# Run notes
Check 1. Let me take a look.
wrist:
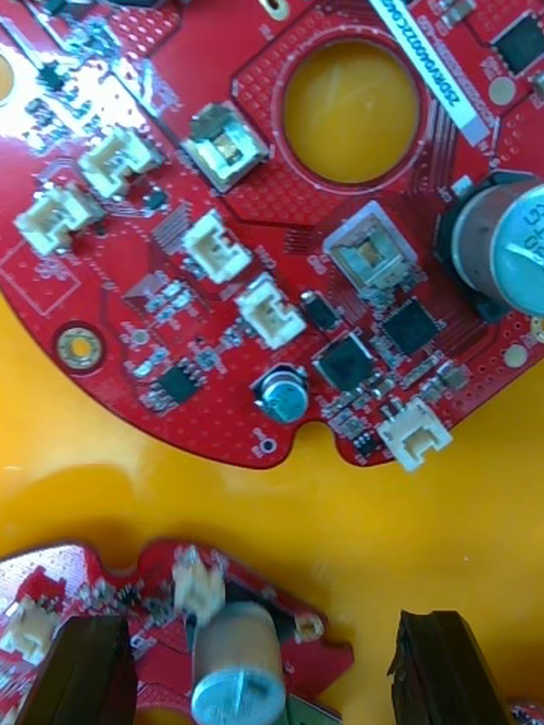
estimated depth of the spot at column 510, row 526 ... 109 mm
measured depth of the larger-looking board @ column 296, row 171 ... 80 mm
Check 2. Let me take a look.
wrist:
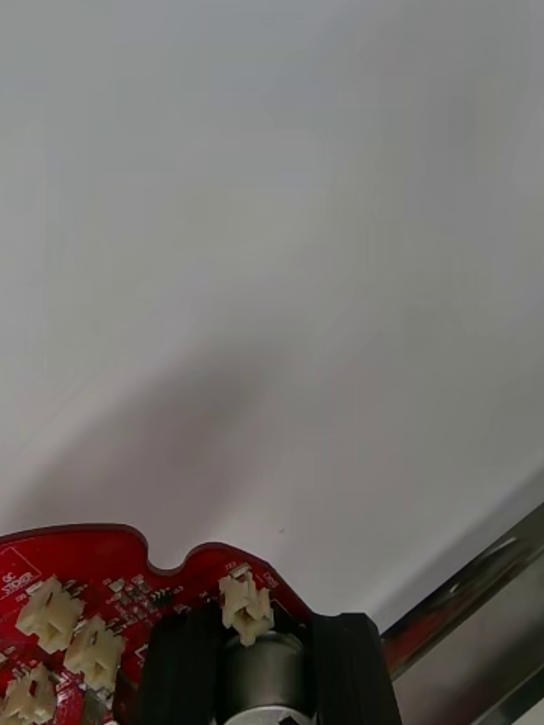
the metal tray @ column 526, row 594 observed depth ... 169 mm
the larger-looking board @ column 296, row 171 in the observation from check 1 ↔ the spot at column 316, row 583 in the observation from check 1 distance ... 77 mm
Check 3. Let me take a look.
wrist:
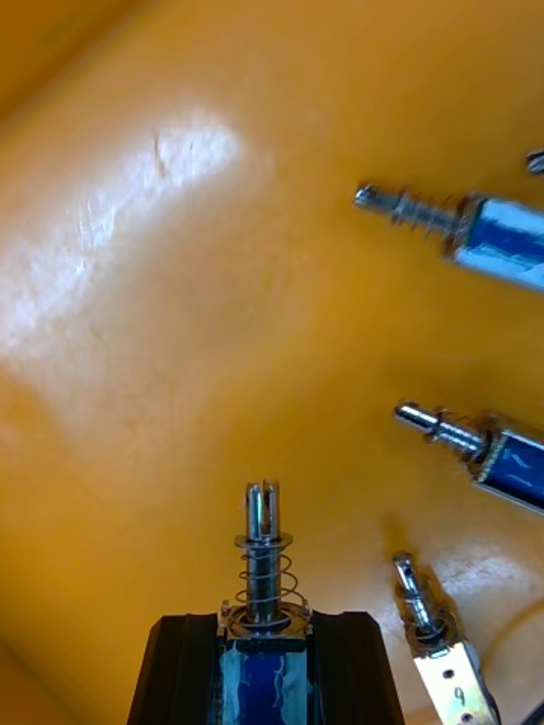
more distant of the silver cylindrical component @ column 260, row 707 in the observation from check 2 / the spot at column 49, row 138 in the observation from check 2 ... The spot at column 49, row 138 in the observation from check 2
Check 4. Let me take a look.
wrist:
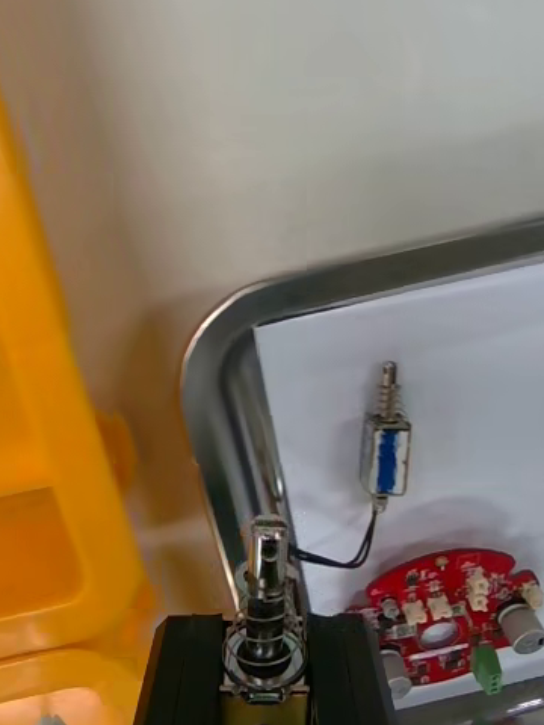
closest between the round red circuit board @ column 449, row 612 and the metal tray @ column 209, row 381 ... The metal tray
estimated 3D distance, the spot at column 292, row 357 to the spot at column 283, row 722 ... 145 mm
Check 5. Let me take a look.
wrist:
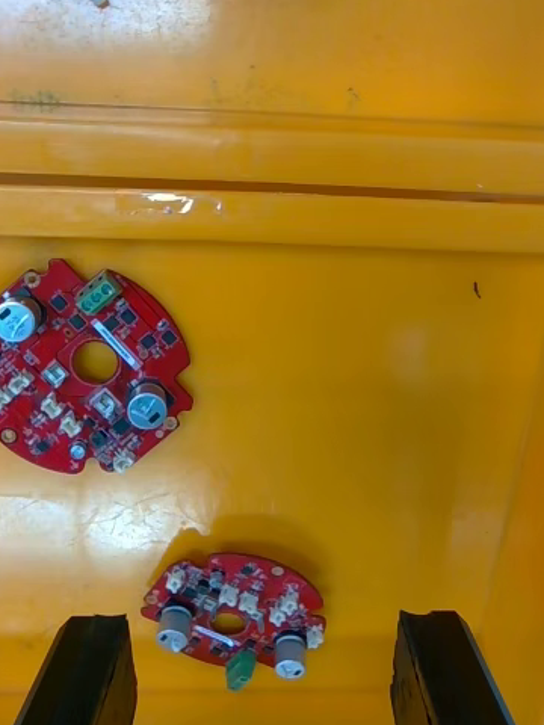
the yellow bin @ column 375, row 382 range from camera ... 269 mm
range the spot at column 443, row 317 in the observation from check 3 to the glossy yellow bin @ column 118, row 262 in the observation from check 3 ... 78 mm
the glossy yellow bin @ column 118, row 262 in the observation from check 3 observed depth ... 142 mm
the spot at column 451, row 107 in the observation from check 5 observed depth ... 227 mm
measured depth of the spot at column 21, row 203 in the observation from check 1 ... 79 mm
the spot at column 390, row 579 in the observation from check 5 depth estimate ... 313 mm
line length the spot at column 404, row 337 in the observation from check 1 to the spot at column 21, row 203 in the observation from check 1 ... 56 mm
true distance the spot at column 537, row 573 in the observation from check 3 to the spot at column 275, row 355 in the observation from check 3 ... 91 mm
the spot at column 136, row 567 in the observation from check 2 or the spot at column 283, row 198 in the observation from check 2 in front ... The spot at column 136, row 567 in the observation from check 2
